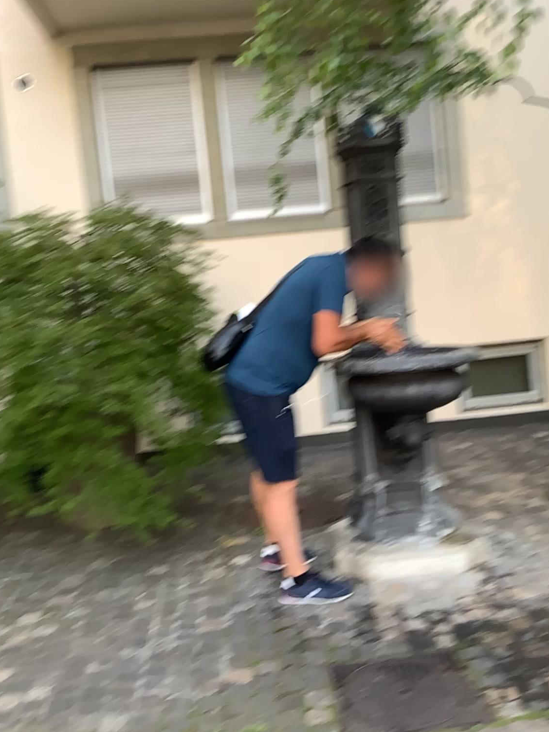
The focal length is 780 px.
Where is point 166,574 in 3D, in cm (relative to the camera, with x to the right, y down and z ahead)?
(-53, 102, 385)

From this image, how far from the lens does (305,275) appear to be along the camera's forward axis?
10.3 ft

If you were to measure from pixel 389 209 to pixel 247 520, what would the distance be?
1.98 meters

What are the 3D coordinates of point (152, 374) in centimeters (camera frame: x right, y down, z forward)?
(-65, 4, 417)

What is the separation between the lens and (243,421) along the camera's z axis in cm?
333

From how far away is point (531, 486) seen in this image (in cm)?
452

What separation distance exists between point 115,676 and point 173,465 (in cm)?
149

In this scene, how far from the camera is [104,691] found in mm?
2822

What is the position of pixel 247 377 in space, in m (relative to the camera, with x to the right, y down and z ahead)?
(-0.11, 0.05, 3.25)

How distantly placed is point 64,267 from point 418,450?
1.99 meters

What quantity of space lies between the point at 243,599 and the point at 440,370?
1331mm

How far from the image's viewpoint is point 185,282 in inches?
171

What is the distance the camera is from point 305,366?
130 inches

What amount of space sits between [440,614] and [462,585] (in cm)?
28

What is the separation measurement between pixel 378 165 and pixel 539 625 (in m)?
2.08

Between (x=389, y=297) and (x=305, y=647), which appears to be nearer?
(x=305, y=647)

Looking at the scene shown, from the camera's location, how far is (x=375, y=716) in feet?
8.25

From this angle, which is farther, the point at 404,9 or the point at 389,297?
the point at 389,297

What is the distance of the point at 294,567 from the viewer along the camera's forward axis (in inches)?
134

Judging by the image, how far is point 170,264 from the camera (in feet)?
14.4
